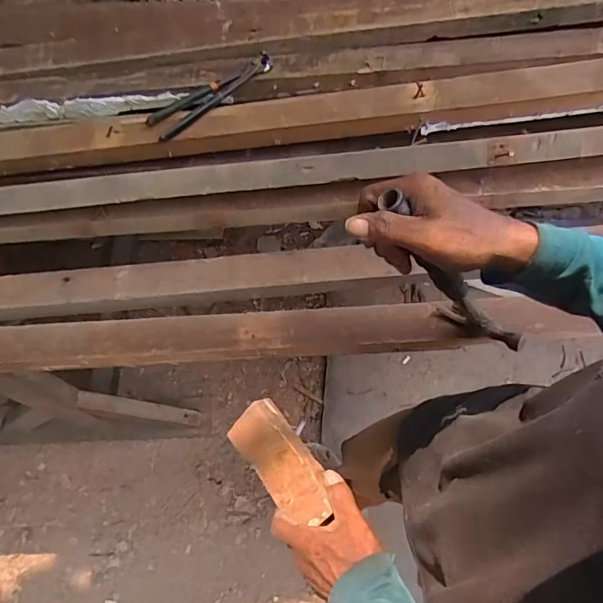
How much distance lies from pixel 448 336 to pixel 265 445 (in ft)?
0.94

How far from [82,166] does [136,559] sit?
3.356 ft

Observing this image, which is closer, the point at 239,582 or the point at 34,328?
the point at 34,328

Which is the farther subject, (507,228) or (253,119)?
(253,119)

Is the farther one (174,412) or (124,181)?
(174,412)

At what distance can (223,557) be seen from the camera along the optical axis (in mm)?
1223

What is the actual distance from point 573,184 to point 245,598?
120.3cm

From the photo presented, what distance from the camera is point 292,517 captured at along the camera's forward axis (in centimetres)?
50.3

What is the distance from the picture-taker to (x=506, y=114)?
71.2 centimetres

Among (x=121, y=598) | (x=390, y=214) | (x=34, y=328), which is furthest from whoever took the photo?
(x=121, y=598)

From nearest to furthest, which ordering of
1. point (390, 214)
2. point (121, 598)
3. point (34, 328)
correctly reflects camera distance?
point (390, 214), point (34, 328), point (121, 598)

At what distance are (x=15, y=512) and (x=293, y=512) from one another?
1173 mm

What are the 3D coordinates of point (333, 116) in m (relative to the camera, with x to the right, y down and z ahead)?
(0.050, -0.283, 0.701)

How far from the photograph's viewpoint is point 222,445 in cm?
133.9

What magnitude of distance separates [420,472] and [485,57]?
63.8cm

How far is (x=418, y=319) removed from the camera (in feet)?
2.13

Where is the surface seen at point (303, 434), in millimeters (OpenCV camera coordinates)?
(5, 387, 1335)

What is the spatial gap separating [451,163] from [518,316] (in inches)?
9.67

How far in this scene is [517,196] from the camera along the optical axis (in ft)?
2.45

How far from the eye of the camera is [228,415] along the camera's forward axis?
54.70 inches

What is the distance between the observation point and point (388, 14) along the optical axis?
725mm

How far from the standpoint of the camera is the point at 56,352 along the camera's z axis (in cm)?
66.0

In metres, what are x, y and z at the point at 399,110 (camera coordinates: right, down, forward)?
(0.148, -0.291, 0.693)
